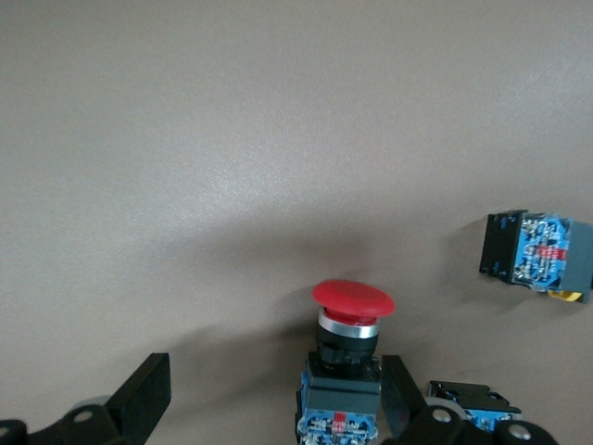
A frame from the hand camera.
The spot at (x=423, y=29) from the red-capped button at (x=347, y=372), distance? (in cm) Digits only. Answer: 18
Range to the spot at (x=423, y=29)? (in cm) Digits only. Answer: 19
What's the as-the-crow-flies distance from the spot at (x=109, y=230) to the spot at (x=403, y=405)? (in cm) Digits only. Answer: 16
